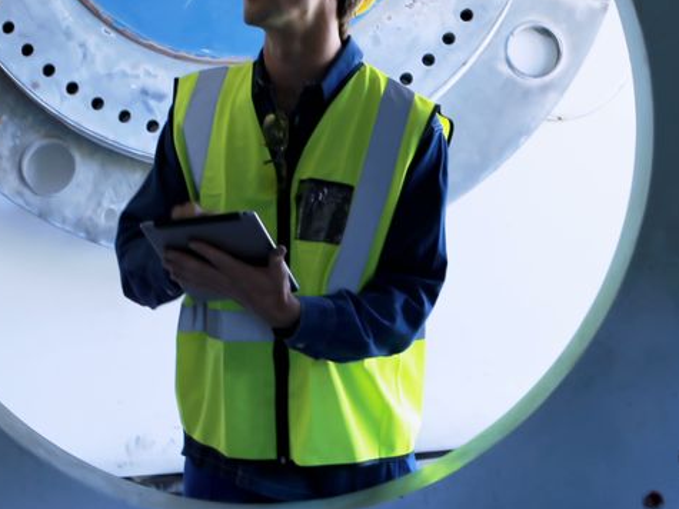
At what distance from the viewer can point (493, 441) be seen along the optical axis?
225cm

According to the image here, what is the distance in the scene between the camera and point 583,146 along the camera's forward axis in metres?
4.16

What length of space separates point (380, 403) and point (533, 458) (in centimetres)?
25

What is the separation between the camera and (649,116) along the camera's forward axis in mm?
2222

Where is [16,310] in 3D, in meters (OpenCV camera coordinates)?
(-0.79, 0.14, 3.77)

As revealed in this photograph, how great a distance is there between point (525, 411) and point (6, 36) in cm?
167

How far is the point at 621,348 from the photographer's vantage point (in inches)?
87.4

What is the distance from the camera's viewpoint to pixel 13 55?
11.2 feet

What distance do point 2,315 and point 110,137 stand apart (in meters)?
0.56

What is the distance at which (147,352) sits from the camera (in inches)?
155

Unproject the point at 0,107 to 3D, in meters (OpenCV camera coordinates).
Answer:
(-0.77, -0.33, 3.48)

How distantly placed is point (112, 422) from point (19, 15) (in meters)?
1.11

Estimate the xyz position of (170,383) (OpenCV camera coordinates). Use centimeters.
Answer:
(-44, 34, 399)

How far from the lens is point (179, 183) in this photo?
242 cm

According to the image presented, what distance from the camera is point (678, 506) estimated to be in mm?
2234

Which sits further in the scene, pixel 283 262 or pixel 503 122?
pixel 503 122

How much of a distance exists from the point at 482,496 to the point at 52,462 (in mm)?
624

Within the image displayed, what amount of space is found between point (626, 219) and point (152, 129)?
1.53m

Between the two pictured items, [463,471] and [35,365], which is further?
[35,365]

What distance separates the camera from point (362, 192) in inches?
88.9

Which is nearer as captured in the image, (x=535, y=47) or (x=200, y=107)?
(x=200, y=107)
